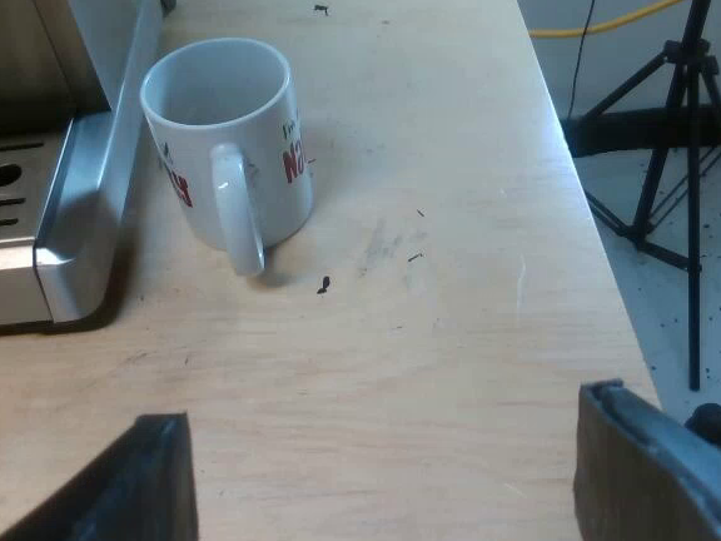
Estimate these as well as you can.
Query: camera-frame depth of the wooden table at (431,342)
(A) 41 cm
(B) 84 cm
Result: A
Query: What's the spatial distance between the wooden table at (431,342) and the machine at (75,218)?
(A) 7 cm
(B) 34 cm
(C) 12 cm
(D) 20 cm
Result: D
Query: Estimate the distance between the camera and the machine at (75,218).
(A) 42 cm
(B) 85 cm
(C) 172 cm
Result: A
